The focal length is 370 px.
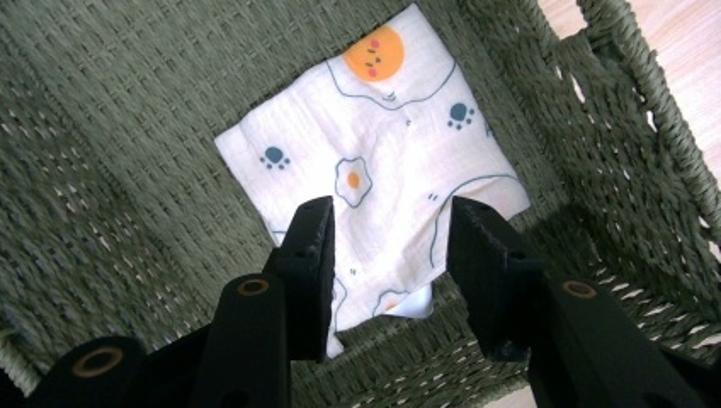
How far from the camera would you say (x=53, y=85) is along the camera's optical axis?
9.23 inches

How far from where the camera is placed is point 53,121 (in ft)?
0.750

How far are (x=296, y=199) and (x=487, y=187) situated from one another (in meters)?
0.118

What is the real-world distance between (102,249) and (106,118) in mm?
89

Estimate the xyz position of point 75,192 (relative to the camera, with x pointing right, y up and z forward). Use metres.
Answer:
(-0.166, 0.007, 0.213)

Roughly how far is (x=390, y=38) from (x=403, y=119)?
4.8 centimetres

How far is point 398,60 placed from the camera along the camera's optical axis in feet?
0.712

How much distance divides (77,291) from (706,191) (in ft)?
0.893

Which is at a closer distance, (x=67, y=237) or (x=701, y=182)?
(x=701, y=182)

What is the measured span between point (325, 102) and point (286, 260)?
0.158 m

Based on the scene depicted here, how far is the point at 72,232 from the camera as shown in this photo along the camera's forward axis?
0.198 meters

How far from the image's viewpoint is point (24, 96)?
0.220 m

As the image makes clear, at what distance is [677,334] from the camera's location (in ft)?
0.558

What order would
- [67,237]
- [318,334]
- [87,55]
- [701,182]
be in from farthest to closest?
[87,55], [67,237], [701,182], [318,334]

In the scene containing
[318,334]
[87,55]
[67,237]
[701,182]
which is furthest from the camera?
[87,55]

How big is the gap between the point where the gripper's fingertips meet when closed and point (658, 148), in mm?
106

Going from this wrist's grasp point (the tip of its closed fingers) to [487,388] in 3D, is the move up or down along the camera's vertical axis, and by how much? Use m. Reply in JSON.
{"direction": "down", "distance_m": 0.094}

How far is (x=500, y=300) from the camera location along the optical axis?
7.5 centimetres

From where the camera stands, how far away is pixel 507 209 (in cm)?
23.0

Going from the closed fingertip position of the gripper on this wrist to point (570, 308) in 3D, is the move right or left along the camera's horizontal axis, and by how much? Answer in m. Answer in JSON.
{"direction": "right", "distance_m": 0.026}

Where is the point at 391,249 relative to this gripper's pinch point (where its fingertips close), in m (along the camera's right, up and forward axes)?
(0.010, -0.020, 0.115)

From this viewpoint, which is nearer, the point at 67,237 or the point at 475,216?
the point at 475,216

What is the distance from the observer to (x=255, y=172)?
0.228 m

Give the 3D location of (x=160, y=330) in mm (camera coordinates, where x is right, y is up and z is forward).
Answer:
(-117, -74, 215)

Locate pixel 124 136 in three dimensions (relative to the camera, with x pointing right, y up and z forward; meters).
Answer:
(-0.154, 0.044, 0.240)

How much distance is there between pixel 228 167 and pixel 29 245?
0.356ft
